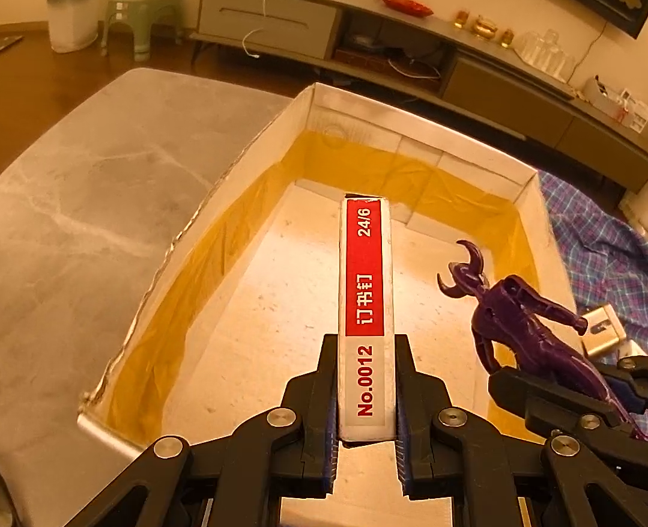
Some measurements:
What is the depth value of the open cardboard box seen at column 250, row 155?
The open cardboard box seen at column 250, row 155 sits about 22.9 cm away.

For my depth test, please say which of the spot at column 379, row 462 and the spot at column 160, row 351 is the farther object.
Looks like the spot at column 379, row 462.

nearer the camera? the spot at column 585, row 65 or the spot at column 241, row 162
The spot at column 241, row 162 is in front.

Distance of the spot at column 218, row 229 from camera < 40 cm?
yes

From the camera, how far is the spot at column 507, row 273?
That's 30.5 cm.

